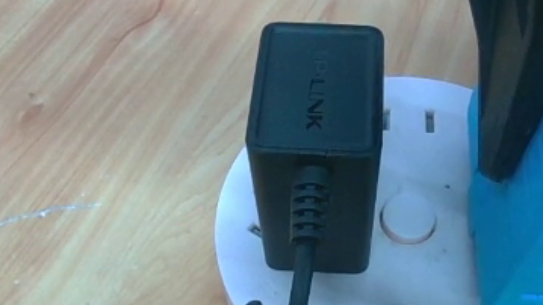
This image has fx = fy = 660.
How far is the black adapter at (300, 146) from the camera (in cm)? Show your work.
True span: about 2.5 cm
Endpoints: (247, 143), (379, 151)
Apparent span = sqrt((379 - 247)^2 + (151 - 143)^2) = 132 px
Depth = focal length * true span / apparent span = 660 * 2.5 / 132 = 12.5 cm
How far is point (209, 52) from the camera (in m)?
0.240
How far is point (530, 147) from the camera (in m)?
0.125
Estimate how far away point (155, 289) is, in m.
0.191
